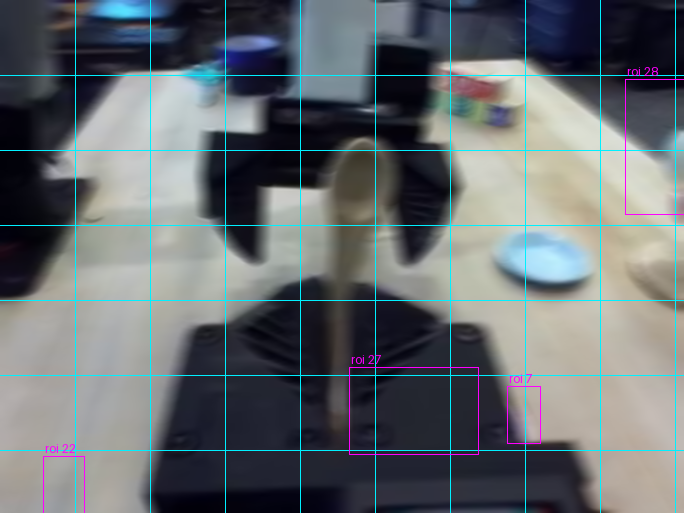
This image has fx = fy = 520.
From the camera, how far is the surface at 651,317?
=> I'd estimate 432 millimeters.
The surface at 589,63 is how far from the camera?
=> 3701 millimeters.
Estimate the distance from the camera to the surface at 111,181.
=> About 617 millimeters.
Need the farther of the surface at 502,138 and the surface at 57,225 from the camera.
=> The surface at 502,138 lies farther out.
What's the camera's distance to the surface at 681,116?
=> The surface at 681,116 sits about 3069 millimeters away.
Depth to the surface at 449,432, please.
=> The camera is 113 millimeters from the surface at 449,432.
